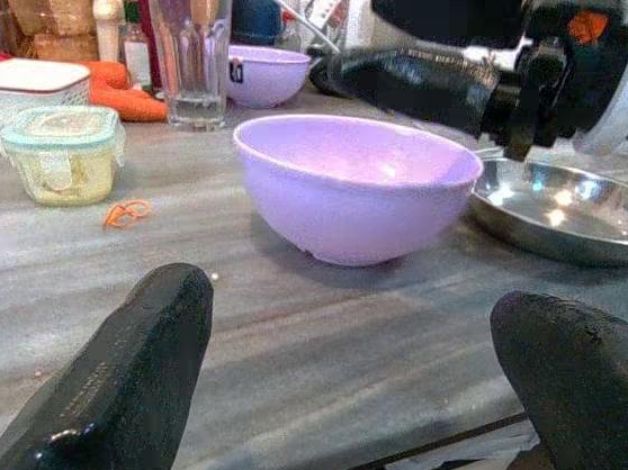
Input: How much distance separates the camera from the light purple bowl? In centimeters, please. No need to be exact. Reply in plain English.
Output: The depth of the light purple bowl is 21 centimetres.
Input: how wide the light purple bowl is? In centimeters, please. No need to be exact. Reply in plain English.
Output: To grasp the light purple bowl, the gripper must open about 12 centimetres.
